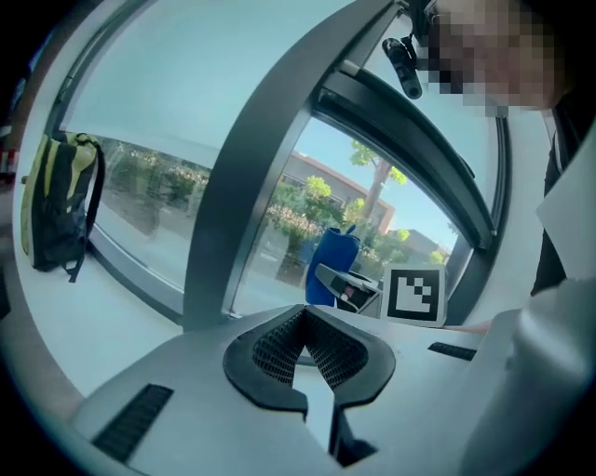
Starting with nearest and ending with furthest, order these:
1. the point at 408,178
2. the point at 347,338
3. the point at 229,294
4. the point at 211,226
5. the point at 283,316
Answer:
the point at 347,338 → the point at 283,316 → the point at 211,226 → the point at 229,294 → the point at 408,178

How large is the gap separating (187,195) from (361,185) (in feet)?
1.461

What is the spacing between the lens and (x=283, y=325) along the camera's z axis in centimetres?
7.9

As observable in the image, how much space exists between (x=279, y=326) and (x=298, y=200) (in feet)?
0.966

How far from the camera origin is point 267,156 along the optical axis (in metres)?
0.172

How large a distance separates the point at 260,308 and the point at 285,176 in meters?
0.383

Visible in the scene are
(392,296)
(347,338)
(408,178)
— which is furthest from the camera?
(408,178)

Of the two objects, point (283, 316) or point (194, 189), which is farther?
point (194, 189)

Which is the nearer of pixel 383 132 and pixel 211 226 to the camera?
pixel 211 226

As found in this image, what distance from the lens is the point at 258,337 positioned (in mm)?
61

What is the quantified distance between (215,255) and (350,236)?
0.714 feet

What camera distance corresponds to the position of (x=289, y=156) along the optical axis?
0.292 metres

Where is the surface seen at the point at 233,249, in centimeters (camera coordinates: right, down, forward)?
(-10.0, 1.9, 19.7)

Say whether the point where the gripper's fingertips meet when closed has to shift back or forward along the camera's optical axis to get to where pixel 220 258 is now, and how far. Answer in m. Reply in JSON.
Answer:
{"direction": "forward", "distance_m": 0.088}

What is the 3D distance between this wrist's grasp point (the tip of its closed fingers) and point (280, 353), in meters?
0.047

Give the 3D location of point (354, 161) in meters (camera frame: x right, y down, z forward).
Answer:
(0.137, -0.195, 0.322)

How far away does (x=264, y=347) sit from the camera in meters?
0.062

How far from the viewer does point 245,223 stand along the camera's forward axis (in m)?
0.190

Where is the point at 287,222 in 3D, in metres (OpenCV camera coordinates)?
(-0.033, -0.036, 0.343)

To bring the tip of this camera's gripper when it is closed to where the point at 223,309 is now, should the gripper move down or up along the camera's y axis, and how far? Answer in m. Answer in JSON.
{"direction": "down", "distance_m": 0.089}

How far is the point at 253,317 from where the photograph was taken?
8.3 centimetres

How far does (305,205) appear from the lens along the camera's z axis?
1.110 feet

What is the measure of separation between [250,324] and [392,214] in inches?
17.41

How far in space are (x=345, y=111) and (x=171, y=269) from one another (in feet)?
2.092

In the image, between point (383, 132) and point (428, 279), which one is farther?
point (383, 132)

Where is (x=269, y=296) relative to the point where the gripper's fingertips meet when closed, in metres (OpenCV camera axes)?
(-0.100, 0.121, 0.282)

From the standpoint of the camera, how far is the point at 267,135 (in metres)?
0.165
